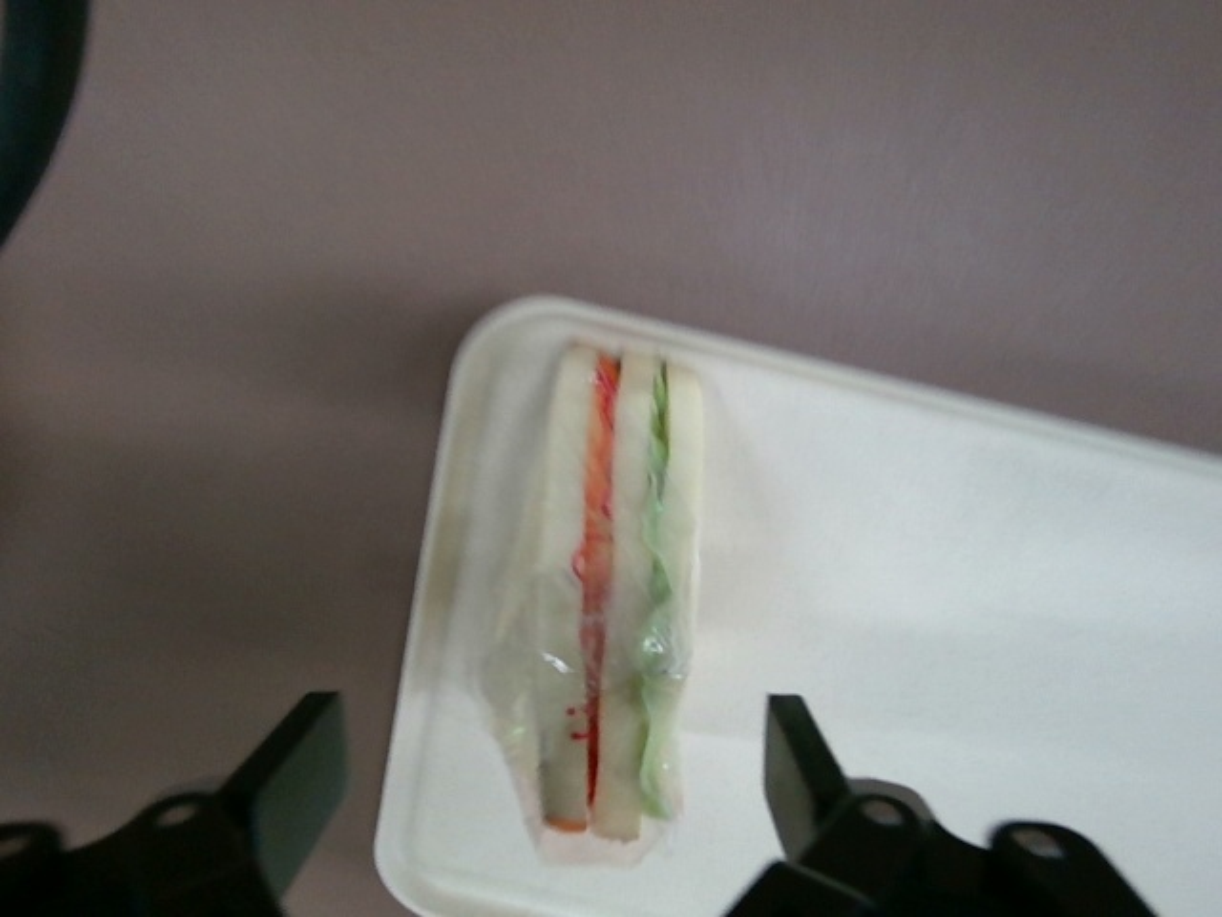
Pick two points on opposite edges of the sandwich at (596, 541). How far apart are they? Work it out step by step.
True size: about 15.9 cm
Endpoints: (571, 859), (611, 352)
Size in pixels = sqrt((611 - 571)^2 + (859 - 352)^2) = 509 px
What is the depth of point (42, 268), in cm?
26.5
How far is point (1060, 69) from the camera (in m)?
0.229
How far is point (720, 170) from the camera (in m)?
0.242
